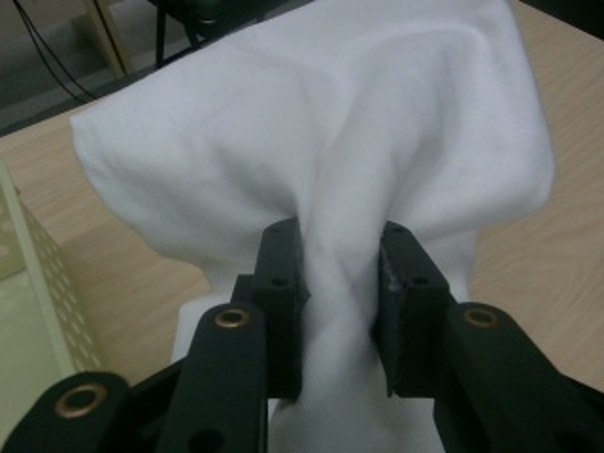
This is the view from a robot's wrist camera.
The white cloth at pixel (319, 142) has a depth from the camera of 120 millimeters.
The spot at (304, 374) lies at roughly 85 millimeters from the camera.
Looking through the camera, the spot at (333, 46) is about 145 millimeters away.
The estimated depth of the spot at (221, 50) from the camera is 147 millimeters.
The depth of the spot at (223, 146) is 116 millimeters.
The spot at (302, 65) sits 140 millimeters from the camera.
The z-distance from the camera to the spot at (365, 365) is 87 millimeters.
